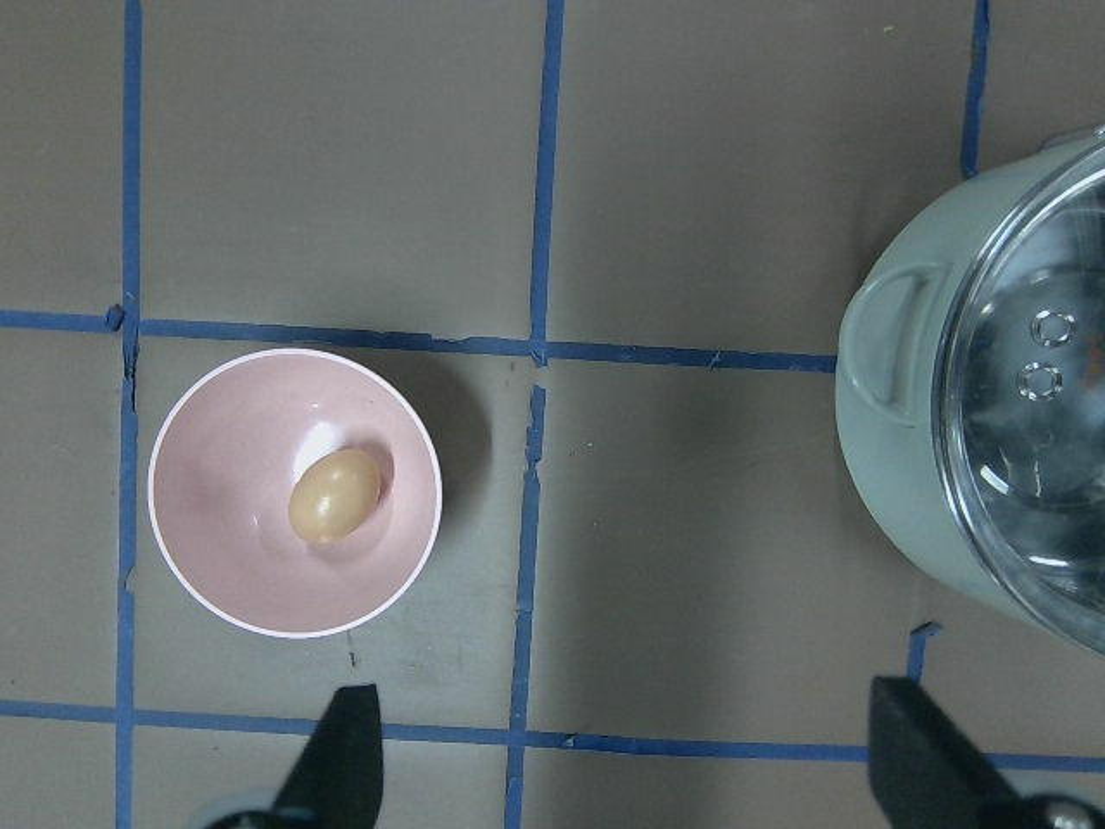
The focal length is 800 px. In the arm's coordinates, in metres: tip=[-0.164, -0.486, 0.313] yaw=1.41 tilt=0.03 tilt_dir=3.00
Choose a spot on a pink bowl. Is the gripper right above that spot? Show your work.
Pink bowl: at (239, 439)
Spot straight below the gripper: (578, 473)
Gap right in the image: about -0.193 m
Gap up in the image: about 0.024 m
Image right, in the arm's axes = (cos(yaw), sin(yaw)) = (cos(1.41), sin(1.41)) = (0.160, 0.987)
Image up, in the arm's axes = (-sin(yaw), cos(yaw)) = (-0.987, 0.160)
Move = gap right * image right + gap up * image up = -0.193 * (0.160, 0.987) + 0.024 * (-0.987, 0.160) = (-0.055, -0.187) m
Target = tip + move = (-0.164, -0.486) + (-0.055, -0.187) = (-0.219, -0.673) m
Distance to move = sqrt((-0.055)^2 + (-0.187)^2) = 0.195 m
Lined up (within 0.02 m)? 0.195 >= 0.02, so no
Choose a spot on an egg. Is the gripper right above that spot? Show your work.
Egg: at (335, 493)
Spot straight below the gripper: (578, 473)
Gap right in the image: about -0.134 m
Gap up in the image: about -0.004 m
Image right, in the arm's axes = (cos(yaw), sin(yaw)) = (cos(1.41), sin(1.41)) = (0.160, 0.987)
Image up, in the arm's axes = (-sin(yaw), cos(yaw)) = (-0.987, 0.160)
Move = gap right * image right + gap up * image up = -0.134 * (0.160, 0.987) + (-0.004) * (-0.987, 0.160) = (-0.017, -0.133) m
Target = tip + move = (-0.164, -0.486) + (-0.017, -0.133) = (-0.181, -0.619) m
Distance to move = sqrt((-0.017)^2 + (-0.133)^2) = 0.134 m
Lined up (within 0.02 m)? 0.134 >= 0.02, so no
